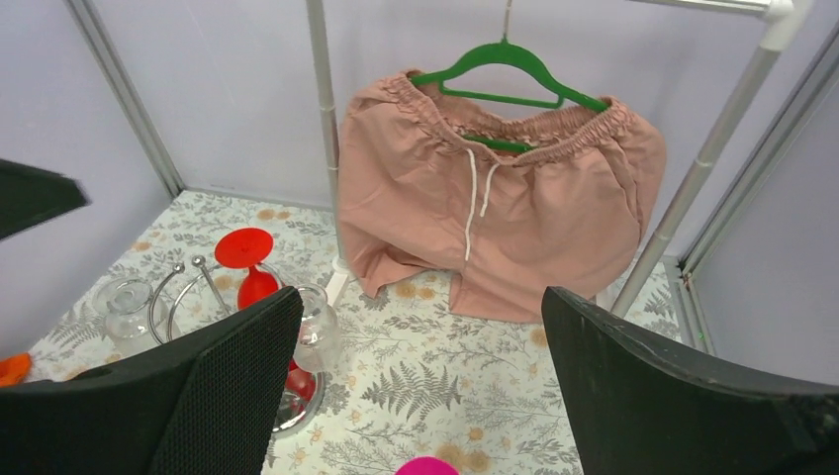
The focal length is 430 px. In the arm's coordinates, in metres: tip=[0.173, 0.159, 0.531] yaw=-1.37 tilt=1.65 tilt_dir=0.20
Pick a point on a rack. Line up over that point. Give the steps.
Rack: pixel (788, 20)
Where the gripper would land: below the picture
Error right in the picture ≈ 0.315 m
Error up in the picture ≈ 0.303 m
Picture right, in the arm's axes = (cos(yaw), sin(yaw)) = (cos(-1.37), sin(-1.37)) = (0.199, -0.980)
Picture up, in the arm's axes = (-sin(yaw), cos(yaw)) = (0.980, 0.199)
Move = error right * picture right + error up * picture up = 0.315 * (0.199, -0.980) + 0.303 * (0.980, 0.199) = (0.360, -0.248) m
New position = tip + move = (0.173, 0.159) + (0.360, -0.248) = (0.533, -0.089) m
Length of the move = sqrt(0.360^2 + (-0.248)^2) = 0.437 m
Lined up already (within 0.02 m)? 0.437 >= 0.02, so no
